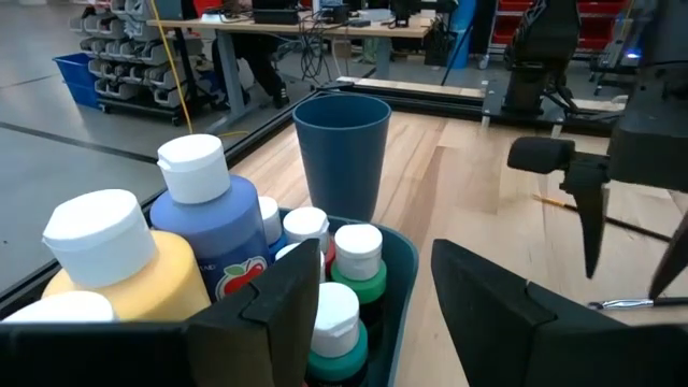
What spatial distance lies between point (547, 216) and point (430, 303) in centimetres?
18.6

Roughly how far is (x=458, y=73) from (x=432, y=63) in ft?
6.087

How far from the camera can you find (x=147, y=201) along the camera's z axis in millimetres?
378

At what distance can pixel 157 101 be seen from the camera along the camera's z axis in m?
2.711

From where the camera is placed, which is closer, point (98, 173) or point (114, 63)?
point (98, 173)

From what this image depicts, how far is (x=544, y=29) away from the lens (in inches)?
18.90

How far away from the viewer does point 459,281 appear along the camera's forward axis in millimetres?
84

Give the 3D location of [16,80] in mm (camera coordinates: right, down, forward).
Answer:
(-3448, -1216, 3605)

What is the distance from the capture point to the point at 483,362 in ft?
0.247

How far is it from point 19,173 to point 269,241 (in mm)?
2822

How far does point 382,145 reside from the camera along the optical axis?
302 mm

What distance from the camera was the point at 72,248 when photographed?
102 mm

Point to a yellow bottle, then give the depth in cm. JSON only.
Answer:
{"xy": [118, 268], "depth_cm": 11.2}

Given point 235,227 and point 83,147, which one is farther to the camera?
point 83,147

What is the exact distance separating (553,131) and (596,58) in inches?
153.44

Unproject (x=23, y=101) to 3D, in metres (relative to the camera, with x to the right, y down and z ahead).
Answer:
(-3.040, -0.891, 3.237)

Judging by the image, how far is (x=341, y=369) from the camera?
159 mm

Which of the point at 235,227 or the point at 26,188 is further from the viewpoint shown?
the point at 26,188
